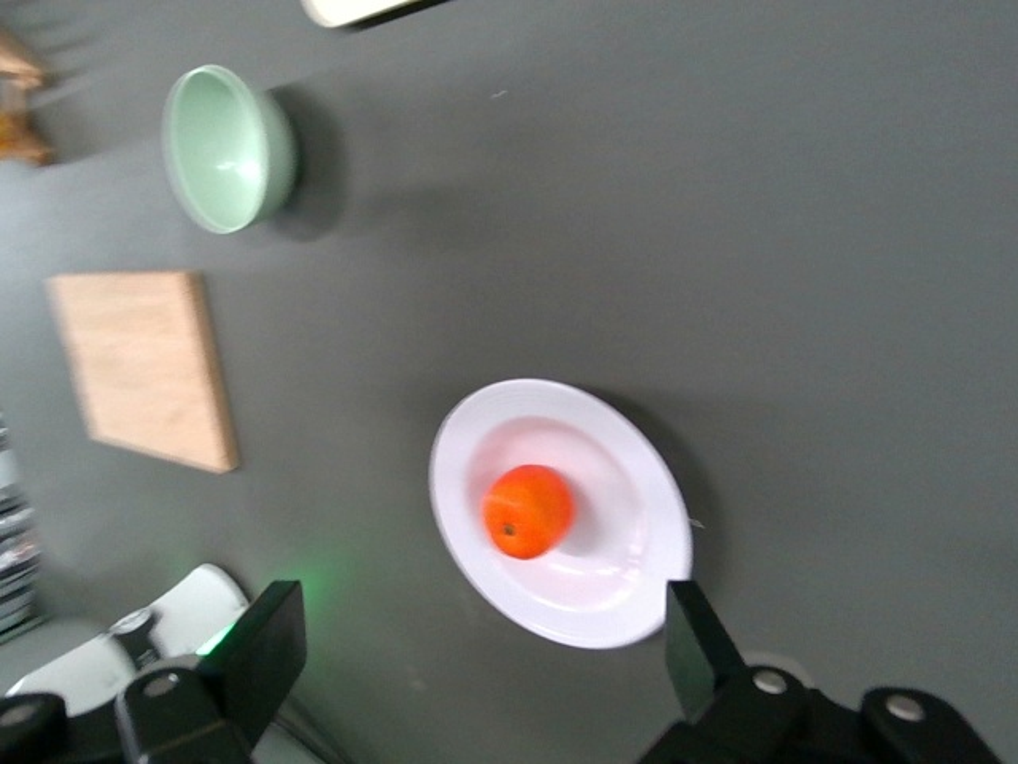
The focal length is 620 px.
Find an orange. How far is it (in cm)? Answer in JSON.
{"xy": [528, 508], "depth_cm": 44.2}
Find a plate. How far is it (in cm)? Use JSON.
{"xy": [592, 592], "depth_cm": 47.4}
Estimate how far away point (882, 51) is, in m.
0.310
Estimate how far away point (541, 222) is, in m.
0.434
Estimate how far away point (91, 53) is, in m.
0.664
